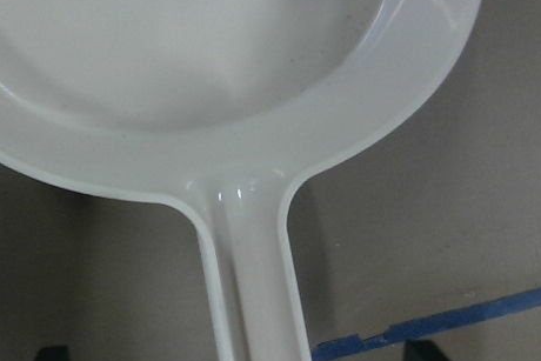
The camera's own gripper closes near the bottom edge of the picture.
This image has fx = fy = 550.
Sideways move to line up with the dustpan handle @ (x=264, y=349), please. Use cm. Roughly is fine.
1 centimetre to the right.

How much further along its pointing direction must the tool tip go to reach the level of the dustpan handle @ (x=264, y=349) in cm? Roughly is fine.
Around 2 centimetres.

